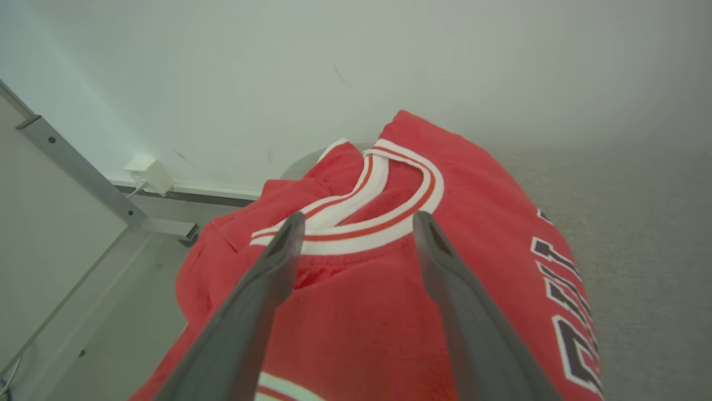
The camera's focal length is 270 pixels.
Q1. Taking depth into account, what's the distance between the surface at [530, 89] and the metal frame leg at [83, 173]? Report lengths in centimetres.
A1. About 82.4 cm

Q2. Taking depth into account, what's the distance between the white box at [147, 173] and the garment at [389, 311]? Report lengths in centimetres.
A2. About 77.0 cm

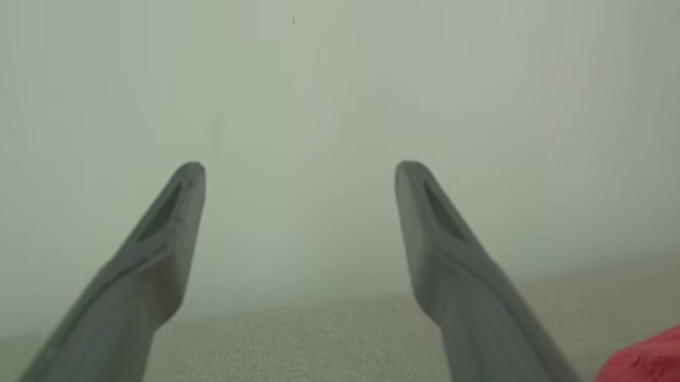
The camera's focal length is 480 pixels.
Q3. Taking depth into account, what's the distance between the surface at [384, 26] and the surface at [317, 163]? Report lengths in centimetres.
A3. About 16.7 cm

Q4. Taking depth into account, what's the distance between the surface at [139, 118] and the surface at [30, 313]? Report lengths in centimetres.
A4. About 26.5 cm

